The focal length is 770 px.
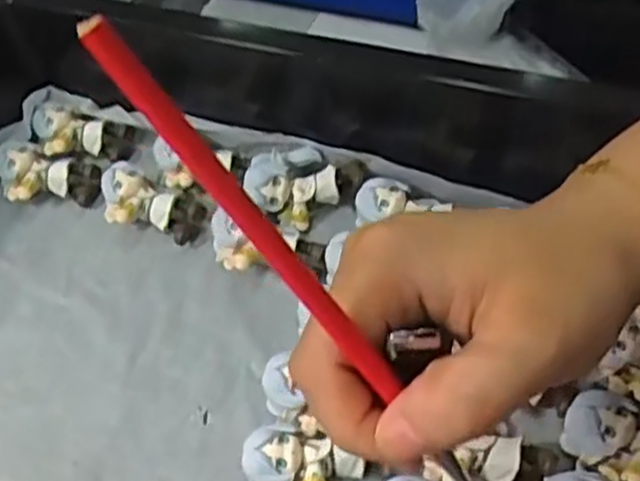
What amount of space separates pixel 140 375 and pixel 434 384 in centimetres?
22.4

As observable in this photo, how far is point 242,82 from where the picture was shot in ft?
1.457

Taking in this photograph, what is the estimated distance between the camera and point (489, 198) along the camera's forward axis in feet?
1.290

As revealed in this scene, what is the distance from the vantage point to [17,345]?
1.291ft

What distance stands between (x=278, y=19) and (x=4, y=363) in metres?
0.294

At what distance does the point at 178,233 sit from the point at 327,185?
3.27 inches

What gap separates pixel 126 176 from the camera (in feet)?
1.361

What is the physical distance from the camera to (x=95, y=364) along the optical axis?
0.380 m

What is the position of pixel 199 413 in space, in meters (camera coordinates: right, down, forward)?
(-0.056, 0.081, 0.360)

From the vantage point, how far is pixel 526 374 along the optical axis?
18.1 centimetres

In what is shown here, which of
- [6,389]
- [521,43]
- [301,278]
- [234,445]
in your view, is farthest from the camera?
[521,43]

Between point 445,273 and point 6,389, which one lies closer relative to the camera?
point 445,273

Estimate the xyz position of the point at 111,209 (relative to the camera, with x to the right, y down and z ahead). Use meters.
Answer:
(-0.114, -0.017, 0.415)

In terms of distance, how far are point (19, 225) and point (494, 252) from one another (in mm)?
317

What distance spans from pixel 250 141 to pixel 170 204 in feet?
0.192

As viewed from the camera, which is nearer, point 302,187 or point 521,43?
point 302,187

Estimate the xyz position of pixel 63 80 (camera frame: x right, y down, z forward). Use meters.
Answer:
(-0.155, -0.096, 0.458)

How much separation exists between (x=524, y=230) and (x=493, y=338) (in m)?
0.040

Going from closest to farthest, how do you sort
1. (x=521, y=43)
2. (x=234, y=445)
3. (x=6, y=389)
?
(x=234, y=445), (x=6, y=389), (x=521, y=43)

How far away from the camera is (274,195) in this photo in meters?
0.399

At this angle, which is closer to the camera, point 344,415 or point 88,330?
point 344,415

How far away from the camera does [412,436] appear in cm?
18.6

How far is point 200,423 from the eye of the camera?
1.172 feet
